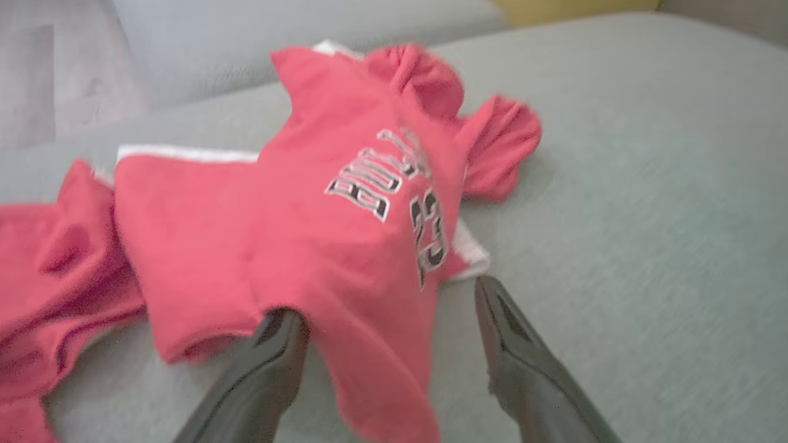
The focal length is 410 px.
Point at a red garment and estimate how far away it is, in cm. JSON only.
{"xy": [314, 228], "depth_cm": 11.6}
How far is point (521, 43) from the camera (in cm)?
42.9
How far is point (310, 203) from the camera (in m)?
0.13
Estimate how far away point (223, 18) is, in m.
0.56
